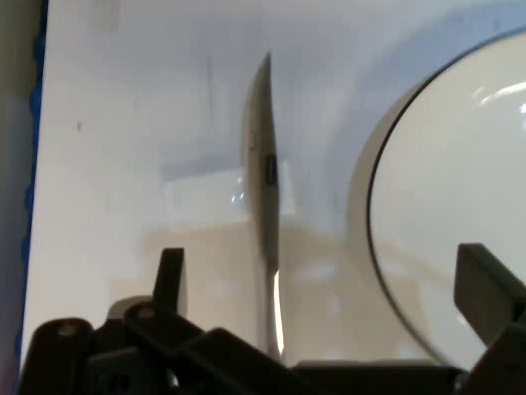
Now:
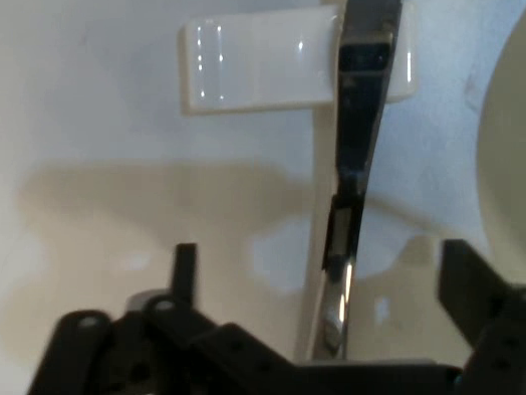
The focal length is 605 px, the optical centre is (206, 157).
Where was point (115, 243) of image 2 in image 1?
hidden
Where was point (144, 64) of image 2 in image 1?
[145, 209]
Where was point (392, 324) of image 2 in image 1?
[314, 353]
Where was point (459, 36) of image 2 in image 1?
[324, 173]
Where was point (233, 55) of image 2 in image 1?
[191, 202]
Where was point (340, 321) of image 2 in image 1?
[278, 354]
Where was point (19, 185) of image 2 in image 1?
[82, 289]
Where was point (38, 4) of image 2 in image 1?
[82, 181]
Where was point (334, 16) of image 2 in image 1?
[244, 174]
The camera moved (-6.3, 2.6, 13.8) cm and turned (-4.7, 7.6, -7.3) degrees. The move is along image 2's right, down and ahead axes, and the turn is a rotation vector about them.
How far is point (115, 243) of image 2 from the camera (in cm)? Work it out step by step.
Same point in image 1: hidden, so can't triangulate
Estimated depth ≈ 21.9 cm
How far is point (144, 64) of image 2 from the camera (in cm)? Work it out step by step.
Same point in image 1: (145, 209)
Lens distortion: small
Corrected for the turn = (145, 209) rotated by (4.7, -7.6, 7.3) degrees = (60, 146)
Disparity in x = 60 − 144 = -84 px
Pixels from centre = 60 − 206 = -146 px
Depth = (focal length × move right − pixels from centre × move ahead) / disparity = (605 × (-6.3) − (-146) × 13.8) / (-84) = (-3811.5 − (-2014.8)) / (-84) = -1796.7 / (-84) = 21.4 cm
